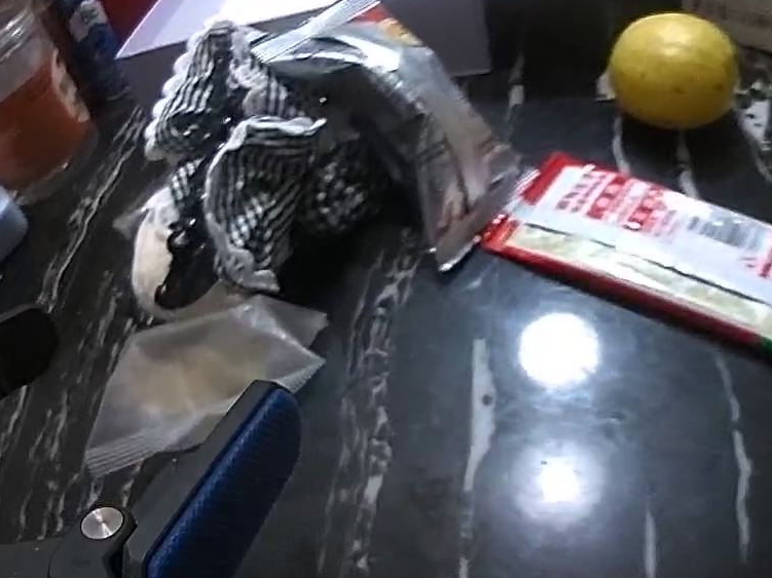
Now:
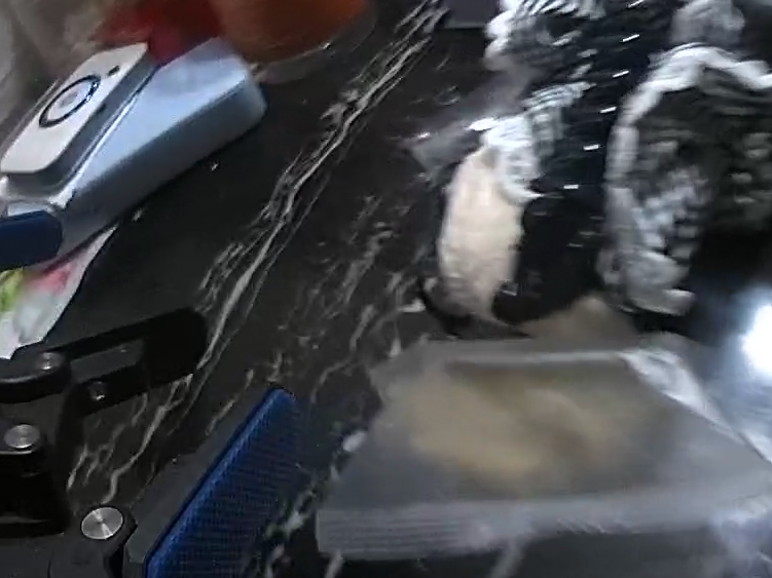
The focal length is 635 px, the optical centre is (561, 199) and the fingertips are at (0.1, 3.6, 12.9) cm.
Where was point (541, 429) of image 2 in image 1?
[193, 369]
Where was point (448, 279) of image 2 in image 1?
[138, 296]
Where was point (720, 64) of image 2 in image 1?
[266, 125]
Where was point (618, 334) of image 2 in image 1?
[229, 302]
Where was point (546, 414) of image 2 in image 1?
[194, 359]
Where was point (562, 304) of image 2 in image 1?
[201, 293]
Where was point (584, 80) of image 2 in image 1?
[202, 155]
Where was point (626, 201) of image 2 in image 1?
[212, 222]
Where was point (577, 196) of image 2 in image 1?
[195, 226]
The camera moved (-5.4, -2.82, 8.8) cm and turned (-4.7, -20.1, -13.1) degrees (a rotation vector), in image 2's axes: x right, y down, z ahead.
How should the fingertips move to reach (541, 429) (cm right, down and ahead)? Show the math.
Same point in image 1: (193, 369)
Lens distortion: large, but it has little effect on this depth
Without the rotation = (193, 369) rotated by (4.7, 20.1, 13.1) degrees = (432, 245)
Parallax in y = 245 − 429 = -184 px
Pixels from centre = 245 − 199 = 46 px
Depth = (focal length × move down − pixels from centre × move ahead) / parallax = (635 × (-2.82) − 46 × 8.8) / (-184) = (-1790.7 − 404.8) / (-184) = -2195.5 / (-184) = 11.9 cm
Right of the camera ≈ -0.4 cm
Down from the camera ≈ 4.6 cm
From the fingertips = (right, down, depth) − fingertips = (-0.4, 4.6, 11.9) − (0.1, 3.6, 12.9) = (-0.5, 1.0, -1.0) cm
Between the fingers? yes
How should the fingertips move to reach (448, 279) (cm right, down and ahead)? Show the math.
Same point in image 1: (138, 296)
Lens distortion: large, but it has little effect on this depth
Without the rotation = (138, 296) rotated by (4.7, 20.1, 13.1) degrees = (404, 173)
Parallax in y = 173 − 279 = -106 px
Pixels from centre = 173 − 199 = -26 px
Depth = (focal length × move down − pixels from centre × move ahead) / parallax = (635 × (-2.82) − (-26) × 8.8) / (-106) = (-1790.7 − (-228.8)) / (-106) = -1561.9 / (-106) = 14.7 cm
Right of the camera = (x − centre x) × depth / focal length = (448 − 561) × 14.7 / 635 = -2.6 cm
Down from the camera = (y − centre y) × depth / focal length = (279 − 199) × 14.7 / 635 = 1.9 cm
From the fingertips = (right, down, depth) − fingertips = (-2.6, 1.9, 14.7) − (0.1, 3.6, 12.9) = (-2.7, -1.7, 1.8) cm
Between the fingers? no
